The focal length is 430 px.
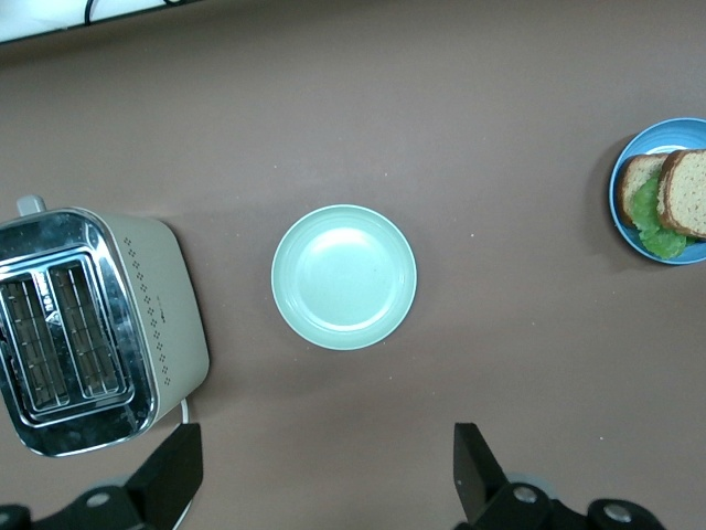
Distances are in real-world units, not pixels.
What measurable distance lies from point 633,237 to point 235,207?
55.6 cm

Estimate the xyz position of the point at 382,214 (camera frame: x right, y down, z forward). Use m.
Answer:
(0.036, -0.077, 0.602)

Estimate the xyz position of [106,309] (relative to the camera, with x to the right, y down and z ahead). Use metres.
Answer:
(-0.250, 0.040, 0.424)

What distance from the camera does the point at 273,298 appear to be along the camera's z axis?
60.9 cm

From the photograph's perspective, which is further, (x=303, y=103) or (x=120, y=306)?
(x=303, y=103)

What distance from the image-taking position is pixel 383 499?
2.053 ft

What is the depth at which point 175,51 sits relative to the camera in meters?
0.590

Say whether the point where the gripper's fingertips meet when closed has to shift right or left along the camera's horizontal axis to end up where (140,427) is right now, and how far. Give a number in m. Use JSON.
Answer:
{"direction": "left", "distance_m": 0.212}

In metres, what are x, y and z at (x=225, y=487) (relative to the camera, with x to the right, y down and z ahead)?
(-0.193, 0.320, 0.625)

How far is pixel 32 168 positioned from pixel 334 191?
0.428 metres

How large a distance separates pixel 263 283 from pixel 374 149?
24.5 cm

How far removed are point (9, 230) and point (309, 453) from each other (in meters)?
0.459

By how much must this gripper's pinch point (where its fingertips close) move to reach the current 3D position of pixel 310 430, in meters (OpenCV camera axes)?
(-0.057, 0.171, 0.456)

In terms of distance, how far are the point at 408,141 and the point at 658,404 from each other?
1.725 feet

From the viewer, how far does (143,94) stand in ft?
1.945

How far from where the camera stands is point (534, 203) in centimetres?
60.2

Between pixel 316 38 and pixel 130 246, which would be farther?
pixel 316 38

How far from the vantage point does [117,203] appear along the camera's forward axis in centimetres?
60.1

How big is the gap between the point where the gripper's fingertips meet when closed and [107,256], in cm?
36.3

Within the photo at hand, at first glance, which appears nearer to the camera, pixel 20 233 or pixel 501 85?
pixel 20 233

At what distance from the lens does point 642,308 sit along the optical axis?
610 mm

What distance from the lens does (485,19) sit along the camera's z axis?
0.588m

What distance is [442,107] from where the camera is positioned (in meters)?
0.595

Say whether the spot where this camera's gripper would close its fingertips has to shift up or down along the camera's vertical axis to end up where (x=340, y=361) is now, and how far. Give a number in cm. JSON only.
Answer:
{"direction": "down", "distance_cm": 7.0}

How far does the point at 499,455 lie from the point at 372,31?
63.1 cm
